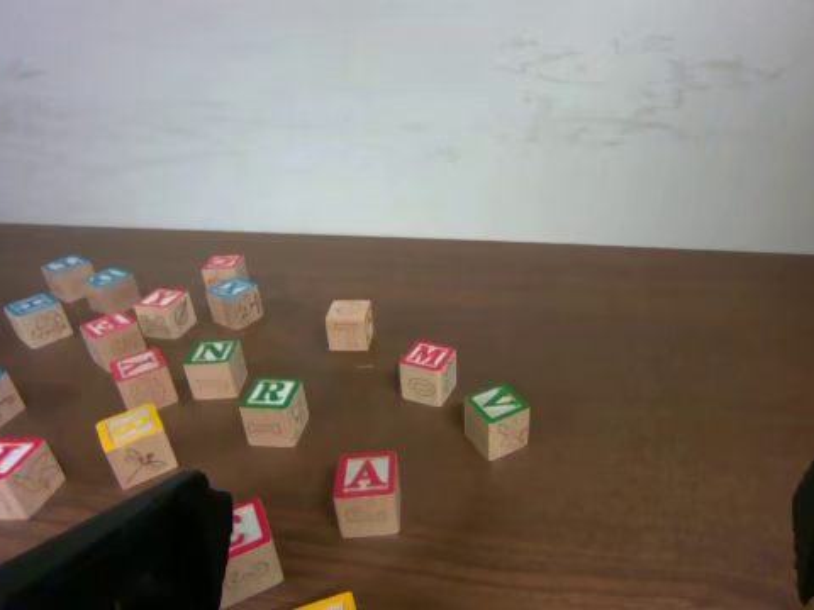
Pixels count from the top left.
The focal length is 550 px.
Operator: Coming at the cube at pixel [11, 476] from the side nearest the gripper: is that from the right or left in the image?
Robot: right
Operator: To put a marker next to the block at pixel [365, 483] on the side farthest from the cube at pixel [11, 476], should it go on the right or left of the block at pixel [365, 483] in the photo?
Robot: right
